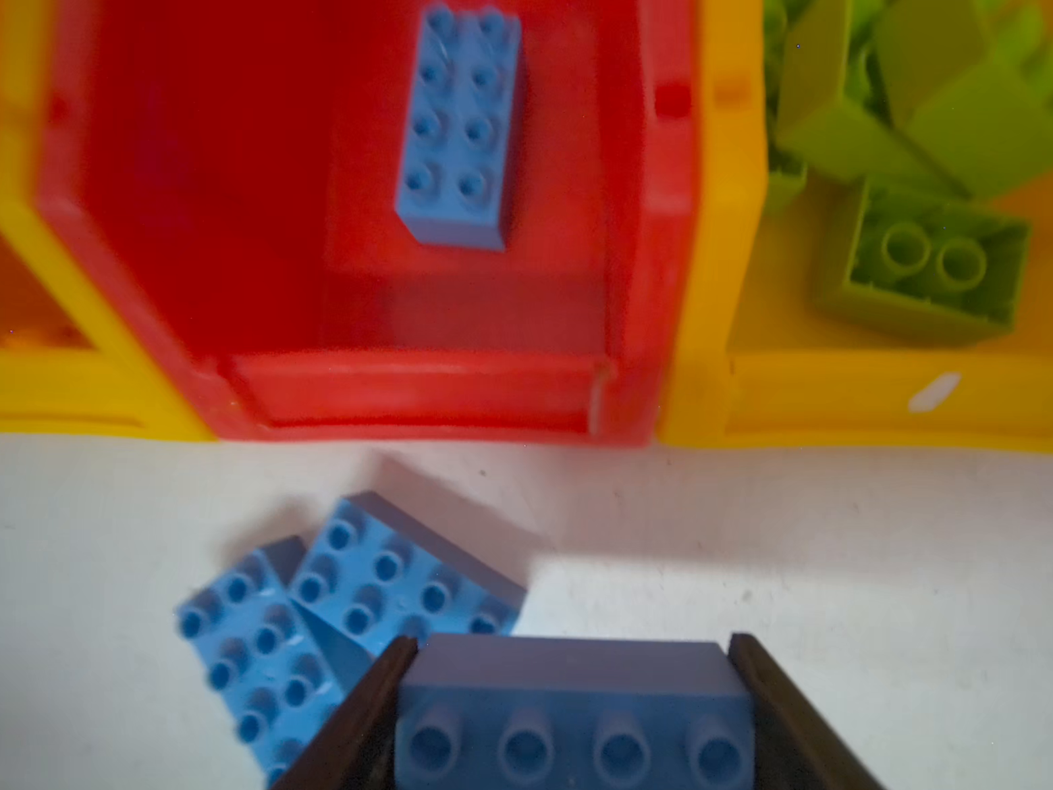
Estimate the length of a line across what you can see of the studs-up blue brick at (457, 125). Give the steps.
True size ≈ 3.4 cm
Edges: (407, 120), (517, 132)
Size in pixels = √((517 − 407)² + (132 − 120)²) = 111 px
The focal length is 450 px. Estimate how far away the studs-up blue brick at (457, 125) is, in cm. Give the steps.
Distance from the camera = focal length × true size / size in pixels = 450 × 3.4 / 111 = 13.8 cm
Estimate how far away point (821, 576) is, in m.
0.148
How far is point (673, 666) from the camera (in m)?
0.079
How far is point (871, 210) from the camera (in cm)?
13.7
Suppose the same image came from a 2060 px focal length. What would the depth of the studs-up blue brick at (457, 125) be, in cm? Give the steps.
Distance from the camera = focal length × true size / size in pixels = 2060 × 3.4 / 111 = 63.1 cm
